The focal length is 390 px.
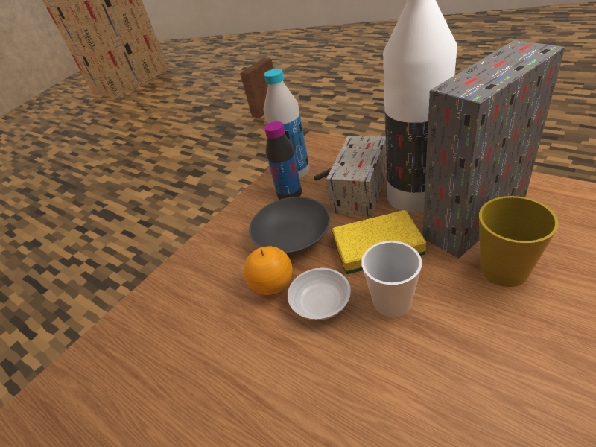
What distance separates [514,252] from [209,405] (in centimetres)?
37.7

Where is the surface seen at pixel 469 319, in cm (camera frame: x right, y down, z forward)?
(20.1, 11.2, 46.0)

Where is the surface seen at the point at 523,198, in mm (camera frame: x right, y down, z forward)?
(268, -30, 467)

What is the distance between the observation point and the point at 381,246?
1.551ft

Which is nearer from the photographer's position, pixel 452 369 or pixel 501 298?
pixel 452 369

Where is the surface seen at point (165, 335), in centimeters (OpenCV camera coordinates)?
(-17.5, 14.8, 51.9)

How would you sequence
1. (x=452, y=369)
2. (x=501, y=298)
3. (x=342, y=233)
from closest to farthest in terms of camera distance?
(x=452, y=369) < (x=501, y=298) < (x=342, y=233)

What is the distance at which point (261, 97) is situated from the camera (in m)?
2.30

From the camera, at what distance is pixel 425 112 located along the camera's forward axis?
498 millimetres

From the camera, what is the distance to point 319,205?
0.62m

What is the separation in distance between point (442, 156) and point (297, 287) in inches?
9.57

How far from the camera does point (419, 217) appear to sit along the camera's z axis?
0.60 m

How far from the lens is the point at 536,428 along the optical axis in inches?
14.40

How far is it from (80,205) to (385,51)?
1899mm

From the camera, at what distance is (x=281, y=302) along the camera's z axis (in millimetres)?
526

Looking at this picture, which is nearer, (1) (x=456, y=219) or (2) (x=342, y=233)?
(1) (x=456, y=219)

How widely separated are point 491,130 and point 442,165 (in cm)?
6.3

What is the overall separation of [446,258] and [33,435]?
1.784ft

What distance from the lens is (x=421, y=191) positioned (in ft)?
1.90

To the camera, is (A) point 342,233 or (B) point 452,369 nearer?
(B) point 452,369

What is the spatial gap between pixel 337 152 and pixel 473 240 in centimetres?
33.5

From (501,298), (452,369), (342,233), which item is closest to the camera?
(452,369)

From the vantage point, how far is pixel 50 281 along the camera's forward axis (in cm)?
157.2
